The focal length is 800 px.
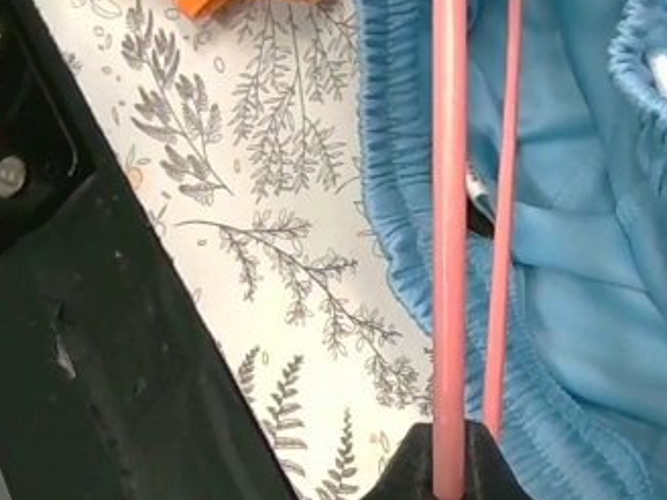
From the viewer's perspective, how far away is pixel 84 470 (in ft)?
1.11

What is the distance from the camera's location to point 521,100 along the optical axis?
0.851 ft

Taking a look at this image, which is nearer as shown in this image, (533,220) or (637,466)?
(637,466)

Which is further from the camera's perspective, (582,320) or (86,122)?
(86,122)

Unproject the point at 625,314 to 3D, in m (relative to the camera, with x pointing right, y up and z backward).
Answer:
(0.087, -0.019, -0.229)

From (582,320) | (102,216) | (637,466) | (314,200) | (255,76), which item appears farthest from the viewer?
(102,216)

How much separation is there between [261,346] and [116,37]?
168 millimetres

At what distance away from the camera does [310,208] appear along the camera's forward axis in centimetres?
31.1

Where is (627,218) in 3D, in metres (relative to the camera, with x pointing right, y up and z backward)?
(0.085, 0.010, -0.225)

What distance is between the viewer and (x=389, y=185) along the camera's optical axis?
0.23 meters

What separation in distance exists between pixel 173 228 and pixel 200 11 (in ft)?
0.28

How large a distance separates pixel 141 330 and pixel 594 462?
0.20 m

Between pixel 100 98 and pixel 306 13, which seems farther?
pixel 100 98

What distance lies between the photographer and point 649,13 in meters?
0.19

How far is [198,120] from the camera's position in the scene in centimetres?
35.0

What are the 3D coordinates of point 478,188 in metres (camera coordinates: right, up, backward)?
(0.045, 0.019, -0.248)

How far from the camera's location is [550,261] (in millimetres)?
243

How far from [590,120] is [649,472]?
110 mm

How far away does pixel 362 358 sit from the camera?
284 mm

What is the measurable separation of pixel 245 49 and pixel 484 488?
27.4 centimetres

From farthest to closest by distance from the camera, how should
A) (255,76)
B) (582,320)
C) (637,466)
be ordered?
(255,76) → (582,320) → (637,466)

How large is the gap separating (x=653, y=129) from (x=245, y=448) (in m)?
0.19

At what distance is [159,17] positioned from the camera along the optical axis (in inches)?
14.79
